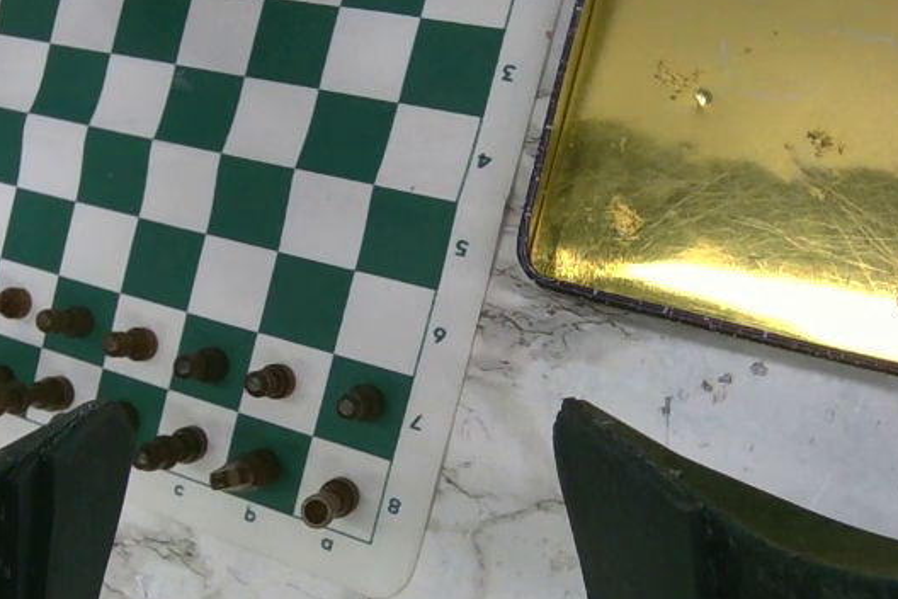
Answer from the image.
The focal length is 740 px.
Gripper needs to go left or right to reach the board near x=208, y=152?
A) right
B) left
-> B
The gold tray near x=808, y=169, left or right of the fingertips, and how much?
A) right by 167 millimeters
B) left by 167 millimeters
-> A
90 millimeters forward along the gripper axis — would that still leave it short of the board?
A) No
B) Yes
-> B
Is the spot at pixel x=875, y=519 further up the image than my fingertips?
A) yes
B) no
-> B
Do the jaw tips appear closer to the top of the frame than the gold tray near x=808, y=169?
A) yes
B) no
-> B
